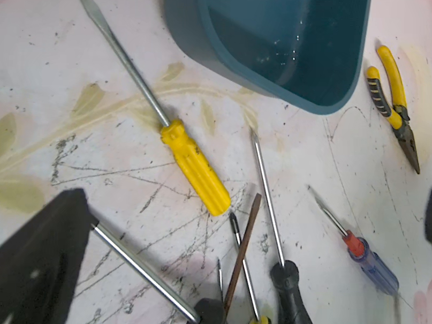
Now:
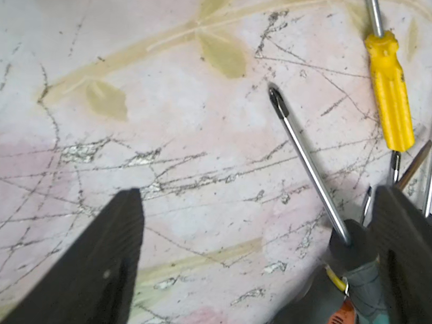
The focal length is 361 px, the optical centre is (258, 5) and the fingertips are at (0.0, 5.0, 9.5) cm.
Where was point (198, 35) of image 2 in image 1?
out of view
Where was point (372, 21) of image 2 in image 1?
[159, 116]
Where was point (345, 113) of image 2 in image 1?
[166, 201]
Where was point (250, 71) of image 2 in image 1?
[50, 199]
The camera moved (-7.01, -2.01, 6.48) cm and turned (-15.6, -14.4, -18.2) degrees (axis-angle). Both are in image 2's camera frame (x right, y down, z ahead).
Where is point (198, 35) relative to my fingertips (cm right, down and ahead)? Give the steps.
Same point in image 1: out of view, so can't triangulate
Depth ≈ 15.0 cm
Right of the camera = (x − centre x) × depth ÷ focal length = (198 − 258) × 15.0 ÷ 361 = -2.5 cm
Down from the camera = (y − centre y) × depth ÷ focal length = (35 − 5) × 15.0 ÷ 361 = 1.2 cm
From the fingertips = (right, down, depth) − fingertips = (-2.5, 1.2, 15.0) − (0.0, 5.0, 9.5) = (-2.5, -3.8, 5.5) cm
Between the fingers? no
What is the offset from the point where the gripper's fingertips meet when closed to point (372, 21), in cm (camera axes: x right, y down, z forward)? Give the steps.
Same point in image 1: (159, 116)
Lens distortion: small
Without the rotation = (159, 116) rotated by (15.6, 14.4, 18.2) degrees = (241, -6)
Disparity in x = 241 − 372 = -131 px
Pixels from centre = 241 − 258 = -17 px
Depth = (focal length × move right − pixels from centre × move ahead) ÷ disparity = (361 × (-7.01) − (-17) × 6.48) ÷ (-131) = (-2530.61 − (-110.16)) ÷ (-131) = -2420.45 ÷ (-131) = 18.5 cm
Right of the camera = (x − centre x) × depth ÷ focal length = (372 − 258) × 18.5 ÷ 361 = 5.8 cm
Down from the camera = (y − centre y) × depth ÷ focal length = (21 − 5) × 18.5 ÷ 361 = 0.8 cm
From the fingertips = (right, down, depth) − fingertips = (5.8, 0.8, 18.5) − (0.0, 5.0, 9.5) = (5.8, -4.2, 9.0) cm
Between the fingers? no
